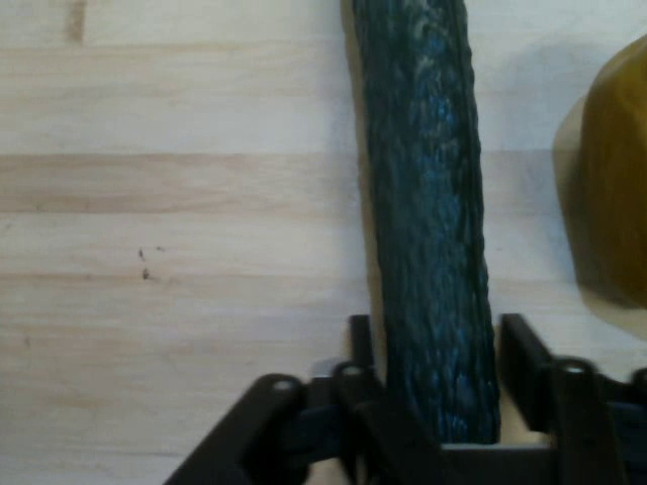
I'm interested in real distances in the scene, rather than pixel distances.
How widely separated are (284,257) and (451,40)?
0.09 m

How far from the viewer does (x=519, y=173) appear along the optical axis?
0.722 feet

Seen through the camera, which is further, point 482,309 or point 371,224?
point 371,224

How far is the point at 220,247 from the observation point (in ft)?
0.73

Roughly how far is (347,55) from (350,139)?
0.04m

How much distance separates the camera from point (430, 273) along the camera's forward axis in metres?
0.18

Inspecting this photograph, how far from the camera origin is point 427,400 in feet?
0.57

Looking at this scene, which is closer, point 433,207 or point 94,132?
point 433,207

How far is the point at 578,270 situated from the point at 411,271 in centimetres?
6.6

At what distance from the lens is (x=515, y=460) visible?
0.346 ft

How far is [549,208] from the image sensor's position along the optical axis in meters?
0.22

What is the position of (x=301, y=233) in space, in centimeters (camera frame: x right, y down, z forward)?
(-0.8, -0.3, 22.2)

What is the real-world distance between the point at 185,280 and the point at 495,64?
0.14 m

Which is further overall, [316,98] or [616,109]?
[316,98]

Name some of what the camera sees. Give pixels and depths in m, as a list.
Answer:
- cucumber (430, 202): 0.185 m

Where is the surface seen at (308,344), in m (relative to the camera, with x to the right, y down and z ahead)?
(-0.005, 0.036, 0.212)

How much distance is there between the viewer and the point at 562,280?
8.25 inches

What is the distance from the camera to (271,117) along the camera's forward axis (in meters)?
0.23
